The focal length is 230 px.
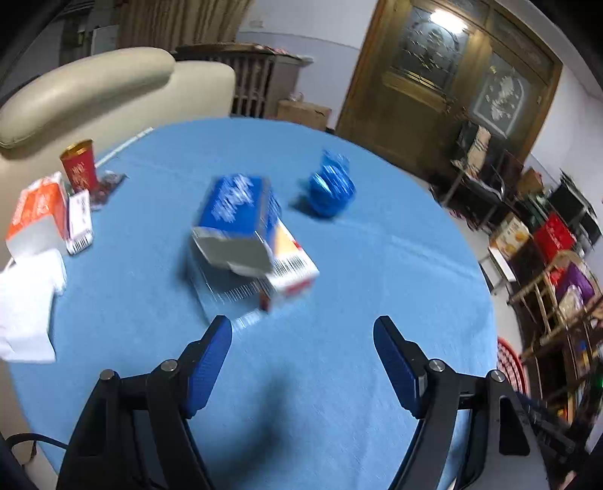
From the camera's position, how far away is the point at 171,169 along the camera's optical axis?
0.336 meters

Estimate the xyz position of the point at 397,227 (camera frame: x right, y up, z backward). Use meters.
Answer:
(0.161, 0.053, -0.360)

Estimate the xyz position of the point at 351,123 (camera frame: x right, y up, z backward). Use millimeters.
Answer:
(553, 1465, -2159)

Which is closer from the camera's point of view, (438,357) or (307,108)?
(438,357)

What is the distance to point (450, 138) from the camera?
6.174 feet

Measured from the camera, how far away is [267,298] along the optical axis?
0.195 meters

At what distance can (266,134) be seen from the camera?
1.673ft

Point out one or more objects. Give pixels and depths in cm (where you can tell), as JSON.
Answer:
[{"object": "crumpled blue bag", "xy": [332, 189], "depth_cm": 29.4}, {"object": "blue carton", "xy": [241, 222], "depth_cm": 16.3}, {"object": "cream sofa", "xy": [87, 91]}, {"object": "red cup", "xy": [79, 170]}, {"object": "orange box", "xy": [36, 211]}, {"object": "round blue table", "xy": [377, 271], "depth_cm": 28.1}]

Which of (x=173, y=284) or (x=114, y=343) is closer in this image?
(x=114, y=343)

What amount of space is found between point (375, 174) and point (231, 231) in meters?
0.437

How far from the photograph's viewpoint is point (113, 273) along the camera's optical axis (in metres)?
0.192

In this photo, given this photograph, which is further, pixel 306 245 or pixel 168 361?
pixel 306 245

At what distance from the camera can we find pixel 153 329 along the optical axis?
0.171 metres

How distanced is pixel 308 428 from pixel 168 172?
40.8 cm

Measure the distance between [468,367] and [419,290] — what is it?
0.126m

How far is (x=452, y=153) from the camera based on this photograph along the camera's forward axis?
6.352ft

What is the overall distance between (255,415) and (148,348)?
107 millimetres

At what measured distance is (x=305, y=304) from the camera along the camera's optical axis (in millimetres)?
227
